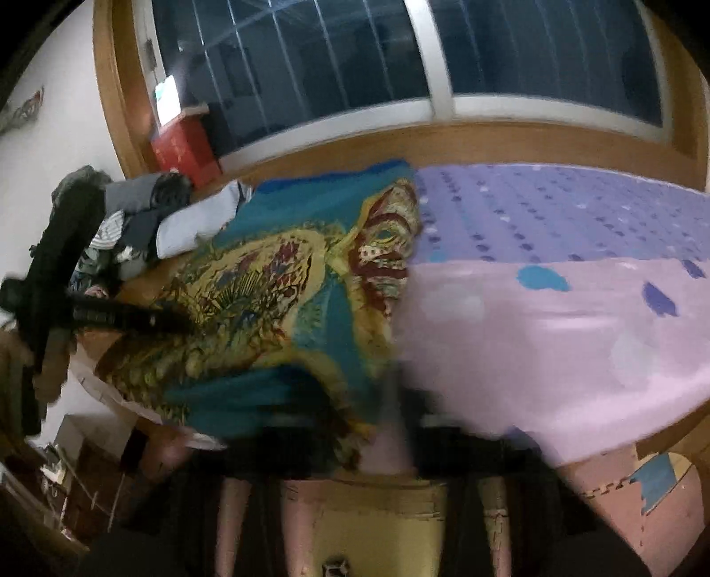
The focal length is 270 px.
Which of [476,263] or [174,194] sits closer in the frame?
[476,263]

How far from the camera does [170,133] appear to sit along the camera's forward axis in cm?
45.8

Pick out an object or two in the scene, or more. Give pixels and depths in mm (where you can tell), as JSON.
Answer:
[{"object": "window", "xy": [399, 57]}, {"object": "pink-and-purple sheet", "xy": [555, 337], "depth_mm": 138}]

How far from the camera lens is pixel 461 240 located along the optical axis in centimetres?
24.3

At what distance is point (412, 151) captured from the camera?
43.9 cm

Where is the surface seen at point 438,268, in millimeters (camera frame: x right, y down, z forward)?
(64, -26, 215)

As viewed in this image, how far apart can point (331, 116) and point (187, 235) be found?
402mm

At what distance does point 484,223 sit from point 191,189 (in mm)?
637

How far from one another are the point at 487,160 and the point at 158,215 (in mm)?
663

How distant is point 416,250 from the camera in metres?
0.246

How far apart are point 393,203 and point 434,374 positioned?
16.6cm

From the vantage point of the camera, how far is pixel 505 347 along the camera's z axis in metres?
0.145

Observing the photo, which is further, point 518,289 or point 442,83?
point 442,83

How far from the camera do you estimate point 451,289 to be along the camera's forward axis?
0.633 ft

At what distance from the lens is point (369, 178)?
1.148ft

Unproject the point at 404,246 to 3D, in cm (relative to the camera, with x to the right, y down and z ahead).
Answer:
(3.5, -4.2, 20.8)

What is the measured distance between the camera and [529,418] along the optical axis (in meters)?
0.108

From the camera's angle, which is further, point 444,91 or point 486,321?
point 444,91
